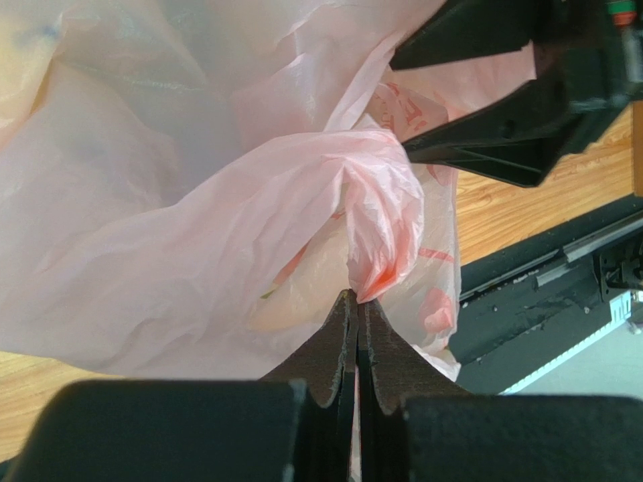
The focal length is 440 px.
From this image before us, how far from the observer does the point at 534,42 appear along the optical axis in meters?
0.216

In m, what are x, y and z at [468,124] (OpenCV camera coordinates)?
(0.068, -0.054, 0.195)

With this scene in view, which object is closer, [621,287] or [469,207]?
[469,207]

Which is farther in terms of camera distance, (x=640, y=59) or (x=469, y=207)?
(x=469, y=207)

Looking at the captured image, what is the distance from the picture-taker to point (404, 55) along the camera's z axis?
23.6 centimetres

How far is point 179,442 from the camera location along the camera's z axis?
3.1cm

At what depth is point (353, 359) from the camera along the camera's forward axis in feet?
0.302

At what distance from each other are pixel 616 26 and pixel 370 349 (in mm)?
140

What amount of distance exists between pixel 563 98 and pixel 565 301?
41.6cm

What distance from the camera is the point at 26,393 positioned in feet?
0.925

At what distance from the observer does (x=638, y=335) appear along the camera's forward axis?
1.845 ft

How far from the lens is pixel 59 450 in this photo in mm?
32

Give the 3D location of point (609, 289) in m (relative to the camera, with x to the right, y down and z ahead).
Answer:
(0.364, 0.061, 0.515)

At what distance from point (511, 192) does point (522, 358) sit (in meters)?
0.187

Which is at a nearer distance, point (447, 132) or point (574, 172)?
point (447, 132)

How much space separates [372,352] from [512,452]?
0.203ft

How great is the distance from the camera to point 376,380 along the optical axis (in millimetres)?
75
